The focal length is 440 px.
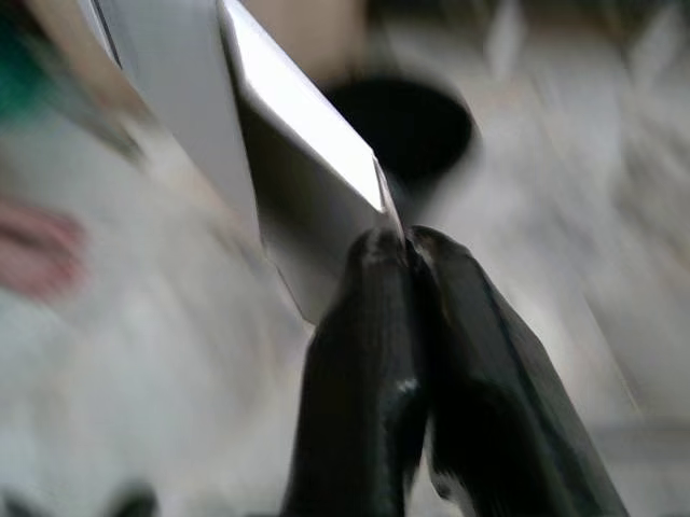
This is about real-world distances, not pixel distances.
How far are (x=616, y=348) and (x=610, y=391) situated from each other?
3.19 inches

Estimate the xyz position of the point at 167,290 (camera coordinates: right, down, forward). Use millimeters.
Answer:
(-334, 67, 826)

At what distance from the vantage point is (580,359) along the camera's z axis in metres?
0.806

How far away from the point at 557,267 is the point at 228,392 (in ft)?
2.200

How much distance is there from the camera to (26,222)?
2.717ft

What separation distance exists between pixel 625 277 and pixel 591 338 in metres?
0.157

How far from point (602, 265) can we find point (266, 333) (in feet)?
2.213

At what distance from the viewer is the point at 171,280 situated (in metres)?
0.832

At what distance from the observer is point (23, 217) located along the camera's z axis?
0.825 m

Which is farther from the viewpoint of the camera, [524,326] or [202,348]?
[202,348]

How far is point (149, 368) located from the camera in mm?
776

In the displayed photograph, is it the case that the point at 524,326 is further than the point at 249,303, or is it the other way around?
the point at 249,303

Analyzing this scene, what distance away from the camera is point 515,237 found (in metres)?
0.892

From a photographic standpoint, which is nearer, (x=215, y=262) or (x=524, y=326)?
(x=524, y=326)

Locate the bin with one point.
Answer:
(415, 123)

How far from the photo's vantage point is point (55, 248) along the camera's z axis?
0.834 metres

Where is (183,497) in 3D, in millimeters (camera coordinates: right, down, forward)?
(-246, 370, 668)

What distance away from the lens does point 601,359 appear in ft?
2.651
